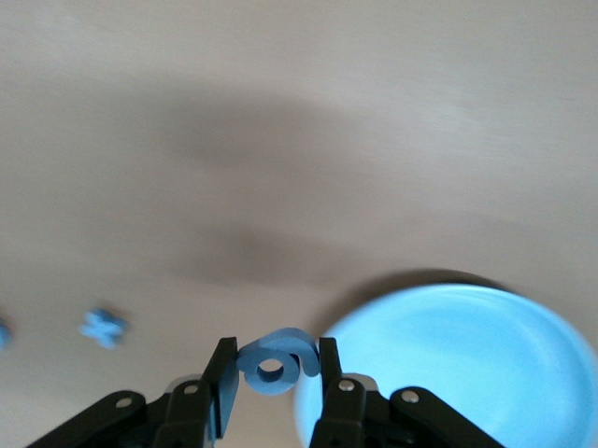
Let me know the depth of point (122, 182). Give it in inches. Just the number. 9.6
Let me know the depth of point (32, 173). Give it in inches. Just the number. 9.7
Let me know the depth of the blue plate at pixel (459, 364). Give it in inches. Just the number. 10.1
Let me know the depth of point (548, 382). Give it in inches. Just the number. 9.8
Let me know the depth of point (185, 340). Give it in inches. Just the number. 10.7
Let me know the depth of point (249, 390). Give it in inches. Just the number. 11.0
